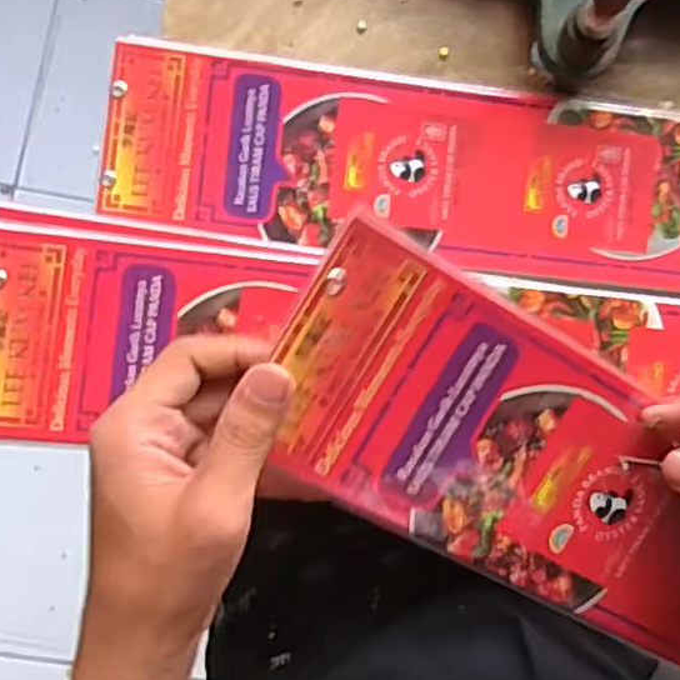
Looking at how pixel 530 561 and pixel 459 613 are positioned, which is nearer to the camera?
pixel 530 561

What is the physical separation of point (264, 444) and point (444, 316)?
0.09m

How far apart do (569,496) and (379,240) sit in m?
0.15

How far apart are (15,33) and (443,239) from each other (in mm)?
1020

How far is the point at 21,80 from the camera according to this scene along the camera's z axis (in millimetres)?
1240

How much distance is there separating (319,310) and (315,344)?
1.4cm

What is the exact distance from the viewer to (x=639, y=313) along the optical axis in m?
0.44

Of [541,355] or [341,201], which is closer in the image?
[541,355]

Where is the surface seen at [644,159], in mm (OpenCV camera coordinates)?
(191, -114, 474)

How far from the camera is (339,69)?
481 mm

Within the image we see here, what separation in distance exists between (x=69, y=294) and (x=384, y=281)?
19.5cm

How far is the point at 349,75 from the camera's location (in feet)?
1.57

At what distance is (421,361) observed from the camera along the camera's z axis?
1.097ft

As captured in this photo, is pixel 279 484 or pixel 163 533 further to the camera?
pixel 279 484

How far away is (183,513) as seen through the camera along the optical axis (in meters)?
0.29

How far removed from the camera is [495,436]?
1.139ft

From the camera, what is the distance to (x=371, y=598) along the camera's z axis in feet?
1.77

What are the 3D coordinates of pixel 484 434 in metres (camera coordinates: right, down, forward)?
(0.064, 0.041, 0.346)

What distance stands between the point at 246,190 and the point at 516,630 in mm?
309

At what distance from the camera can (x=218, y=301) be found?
440mm

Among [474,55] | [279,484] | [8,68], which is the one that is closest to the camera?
[279,484]

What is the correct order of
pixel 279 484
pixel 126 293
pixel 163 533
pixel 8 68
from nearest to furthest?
pixel 163 533, pixel 279 484, pixel 126 293, pixel 8 68

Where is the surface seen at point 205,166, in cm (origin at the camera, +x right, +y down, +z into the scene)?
(-7.7, -10.3, 48.0)
